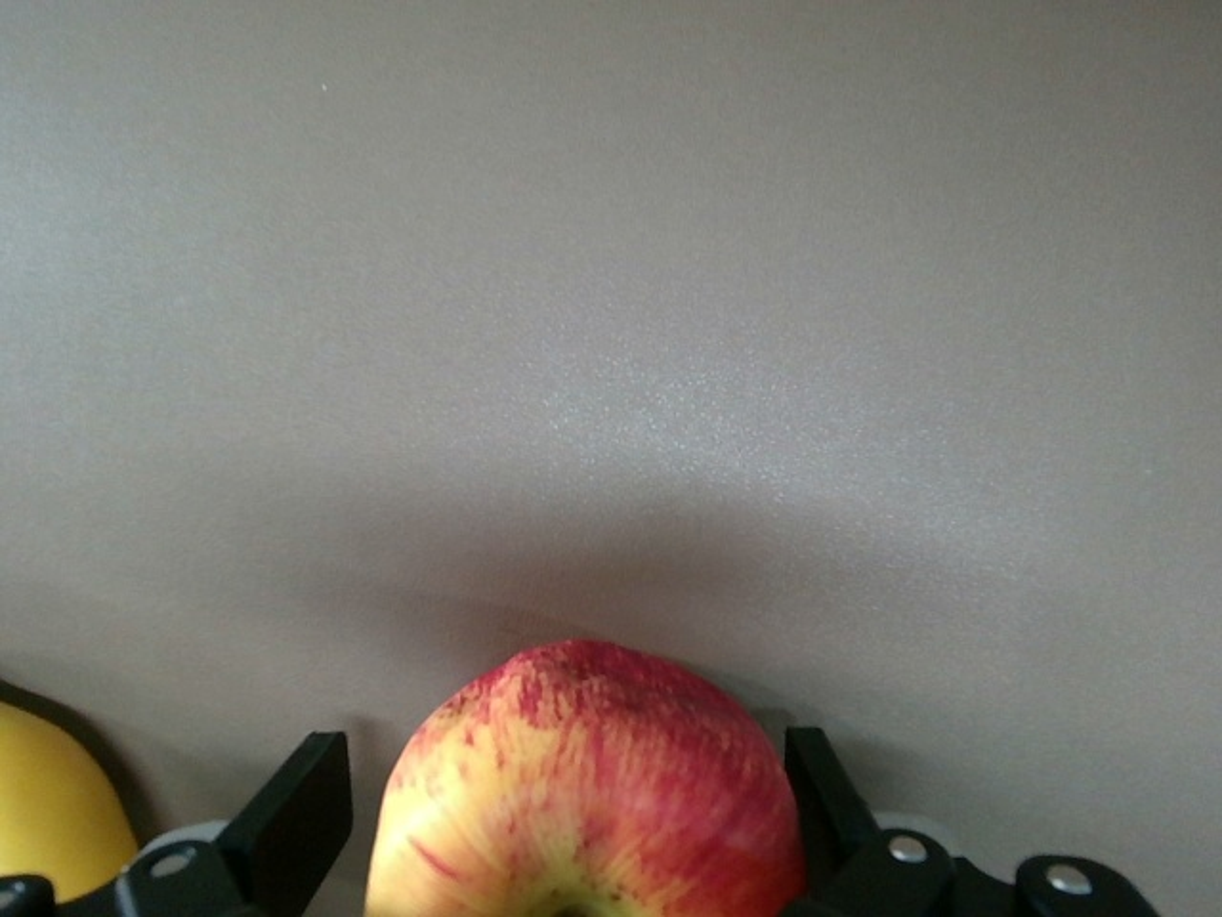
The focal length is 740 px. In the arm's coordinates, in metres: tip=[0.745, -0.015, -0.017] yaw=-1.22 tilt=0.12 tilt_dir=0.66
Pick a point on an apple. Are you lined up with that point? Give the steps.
Apple: at (583, 795)
Where the gripper would land: (570, 746)
Gap right in the picture ≈ 0.008 m
Gap up in the picture ≈ 0.014 m, ignoring height (the point only appears below the landing spot because of the viewpoint)
Picture right, in the arm's axes = (cos(yaw), sin(yaw)) = (cos(-1.22), sin(-1.22)) = (0.344, -0.939)
Picture up, in the arm's axes = (-sin(yaw), cos(yaw)) = (0.939, 0.344)
Move = gap right * picture right + gap up * picture up = 0.008 * (0.344, -0.939) + 0.014 * (0.939, 0.344) = (0.016, -0.003) m
New position = tip + move = (0.745, -0.015) + (0.016, -0.003) = (0.761, -0.018) m
Length of the move = sqrt(0.016^2 + (-0.003)^2) = 0.016 m
Lined up (within 0.02 m)? 0.016 < 0.02, so yes
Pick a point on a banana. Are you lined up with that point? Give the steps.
Banana: at (50, 812)
Where the gripper would land: (570, 746)
Gap right in the picture ≈ -0.097 m
Gap up in the picture ≈ -0.002 m
Picture right, in the arm's axes = (cos(yaw), sin(yaw)) = (cos(-1.22), sin(-1.22)) = (0.344, -0.939)
Picture up, in the arm's axes = (-sin(yaw), cos(yaw)) = (0.939, 0.344)
Move = gap right * picture right + gap up * picture up = -0.097 * (0.344, -0.939) + (-0.002) * (0.939, 0.344) = (-0.035, 0.090) m
New position = tip + move = (0.745, -0.015) + (-0.035, 0.090) = (0.710, 0.075) m
Length of the move = sqrt((-0.035)^2 + 0.090^2) = 0.097 m
Lined up (within 0.02 m)? 0.097 >= 0.02, so no
